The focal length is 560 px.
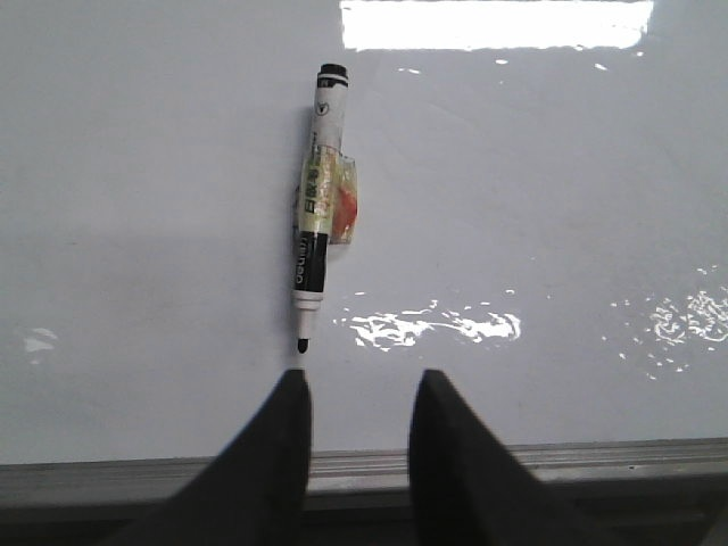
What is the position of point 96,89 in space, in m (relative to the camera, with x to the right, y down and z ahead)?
(-0.131, -0.079, 0.277)

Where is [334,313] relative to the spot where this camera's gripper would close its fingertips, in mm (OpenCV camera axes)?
(-14, -1, 163)

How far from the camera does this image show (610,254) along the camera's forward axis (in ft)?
0.98

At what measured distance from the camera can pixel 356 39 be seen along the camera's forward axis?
0.29m

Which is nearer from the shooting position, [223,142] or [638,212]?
[223,142]

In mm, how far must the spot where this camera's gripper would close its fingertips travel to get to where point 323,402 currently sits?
166

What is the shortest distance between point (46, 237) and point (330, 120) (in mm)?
146

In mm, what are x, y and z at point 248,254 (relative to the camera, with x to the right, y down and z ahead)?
(-58, 2, 278)

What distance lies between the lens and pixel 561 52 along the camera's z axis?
30.5cm

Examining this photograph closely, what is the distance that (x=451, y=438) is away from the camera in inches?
3.38

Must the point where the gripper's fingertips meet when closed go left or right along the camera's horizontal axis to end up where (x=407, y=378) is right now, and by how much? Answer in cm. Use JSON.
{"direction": "right", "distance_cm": 2.2}

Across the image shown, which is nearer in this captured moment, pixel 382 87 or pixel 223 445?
pixel 223 445

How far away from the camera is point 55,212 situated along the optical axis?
10.61 inches

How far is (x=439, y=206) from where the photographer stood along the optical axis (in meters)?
0.29

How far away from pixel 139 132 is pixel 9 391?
0.14 m

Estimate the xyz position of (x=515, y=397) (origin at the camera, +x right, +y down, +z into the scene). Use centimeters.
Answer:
(7.7, 7.5, 28.7)

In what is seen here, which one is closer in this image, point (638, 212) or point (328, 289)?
point (328, 289)

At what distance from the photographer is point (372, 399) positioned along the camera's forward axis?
0.28 metres

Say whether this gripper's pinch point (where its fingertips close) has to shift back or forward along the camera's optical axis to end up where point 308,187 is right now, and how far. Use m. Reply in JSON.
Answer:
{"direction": "forward", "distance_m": 0.142}

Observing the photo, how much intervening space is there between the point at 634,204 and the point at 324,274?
172 millimetres

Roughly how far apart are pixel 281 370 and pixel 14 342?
12.3cm

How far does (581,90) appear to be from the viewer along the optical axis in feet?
1.00

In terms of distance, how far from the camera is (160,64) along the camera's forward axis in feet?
0.92

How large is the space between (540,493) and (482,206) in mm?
230

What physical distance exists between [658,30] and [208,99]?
0.25 meters
